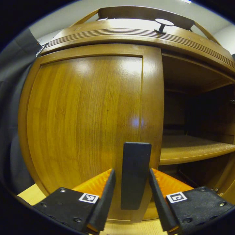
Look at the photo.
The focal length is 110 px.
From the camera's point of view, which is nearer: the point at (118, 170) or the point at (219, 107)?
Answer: the point at (118, 170)
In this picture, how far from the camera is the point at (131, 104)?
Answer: approx. 14.3 cm
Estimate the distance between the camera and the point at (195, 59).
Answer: approx. 13.8 cm
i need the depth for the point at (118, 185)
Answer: approx. 13.3 cm
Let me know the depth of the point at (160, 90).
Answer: approx. 13.7 cm
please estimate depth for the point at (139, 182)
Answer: approx. 11.9 cm
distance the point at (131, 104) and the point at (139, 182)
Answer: approx. 12.9 cm
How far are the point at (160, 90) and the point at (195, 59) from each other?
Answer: approx. 13.4 cm
